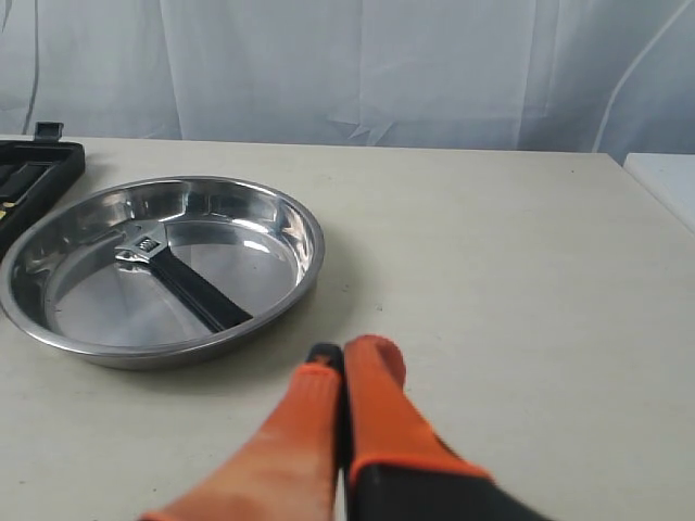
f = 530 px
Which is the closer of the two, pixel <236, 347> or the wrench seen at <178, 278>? Pixel <236, 347>
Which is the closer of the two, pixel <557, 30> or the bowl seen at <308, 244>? The bowl seen at <308, 244>
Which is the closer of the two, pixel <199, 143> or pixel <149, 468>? Pixel <149, 468>
